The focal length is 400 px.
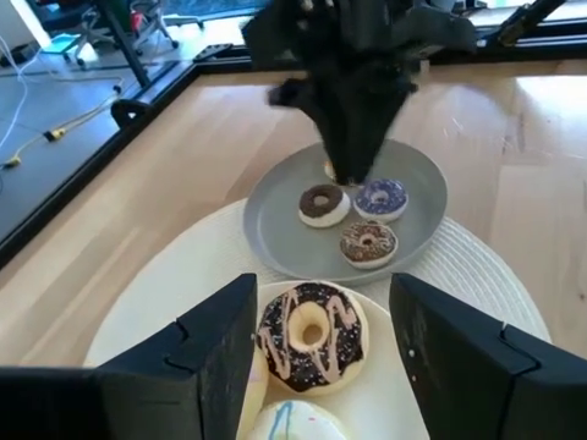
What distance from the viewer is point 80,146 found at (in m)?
2.939

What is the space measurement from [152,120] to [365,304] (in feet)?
1.766

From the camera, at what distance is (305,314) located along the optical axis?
11.42 inches

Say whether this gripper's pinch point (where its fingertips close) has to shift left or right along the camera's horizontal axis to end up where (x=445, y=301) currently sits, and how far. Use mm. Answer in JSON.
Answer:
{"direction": "right", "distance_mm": 26}

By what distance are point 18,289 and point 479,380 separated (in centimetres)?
51.8

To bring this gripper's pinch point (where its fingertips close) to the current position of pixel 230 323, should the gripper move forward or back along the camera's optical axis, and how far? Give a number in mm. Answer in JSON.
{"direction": "back", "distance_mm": 35}

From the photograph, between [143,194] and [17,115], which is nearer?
[143,194]

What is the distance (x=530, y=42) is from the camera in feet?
1.720

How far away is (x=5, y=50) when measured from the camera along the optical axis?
4625 mm

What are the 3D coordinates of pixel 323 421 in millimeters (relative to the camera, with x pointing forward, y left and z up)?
(235, -18, -120)

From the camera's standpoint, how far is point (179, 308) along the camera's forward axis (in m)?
0.364

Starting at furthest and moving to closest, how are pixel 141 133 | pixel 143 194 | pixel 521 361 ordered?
pixel 141 133 → pixel 143 194 → pixel 521 361

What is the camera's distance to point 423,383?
0.264 ft

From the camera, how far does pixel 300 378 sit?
25.9 centimetres

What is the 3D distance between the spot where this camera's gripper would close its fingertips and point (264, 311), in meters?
0.198

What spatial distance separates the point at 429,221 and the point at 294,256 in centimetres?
12.6

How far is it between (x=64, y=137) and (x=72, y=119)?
0.295m

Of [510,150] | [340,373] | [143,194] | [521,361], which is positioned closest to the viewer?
[521,361]

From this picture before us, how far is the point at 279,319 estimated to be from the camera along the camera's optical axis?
0.288 meters

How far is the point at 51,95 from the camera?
386.6 cm

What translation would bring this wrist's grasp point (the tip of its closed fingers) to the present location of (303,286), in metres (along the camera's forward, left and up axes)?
(0.190, -0.002, -0.030)

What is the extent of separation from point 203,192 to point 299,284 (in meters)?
0.239

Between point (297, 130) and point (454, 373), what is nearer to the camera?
point (454, 373)

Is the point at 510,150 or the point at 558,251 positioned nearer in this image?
the point at 558,251

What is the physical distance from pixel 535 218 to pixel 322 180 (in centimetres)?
20.3

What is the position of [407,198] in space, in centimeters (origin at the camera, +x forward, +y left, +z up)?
(37.3, -10.6, 2.0)

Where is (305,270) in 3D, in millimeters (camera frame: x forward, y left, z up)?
(356, -10, -46)
